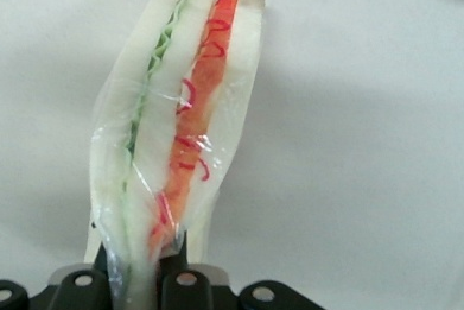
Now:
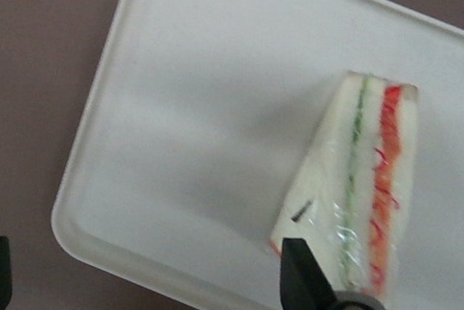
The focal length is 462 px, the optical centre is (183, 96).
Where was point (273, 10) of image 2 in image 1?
out of view
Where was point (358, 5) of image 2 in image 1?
out of view
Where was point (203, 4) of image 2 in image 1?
out of view
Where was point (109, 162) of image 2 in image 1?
out of view
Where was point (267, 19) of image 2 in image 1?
out of view
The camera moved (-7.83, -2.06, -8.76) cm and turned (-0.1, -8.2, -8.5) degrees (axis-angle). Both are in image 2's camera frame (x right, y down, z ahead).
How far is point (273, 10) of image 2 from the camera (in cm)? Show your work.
Match in image 1: out of view, so can't triangulate
Depth by eye ≈ 30.9 cm
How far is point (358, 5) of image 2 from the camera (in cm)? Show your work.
Match in image 1: out of view, so can't triangulate
Depth by eye ≈ 30.1 cm
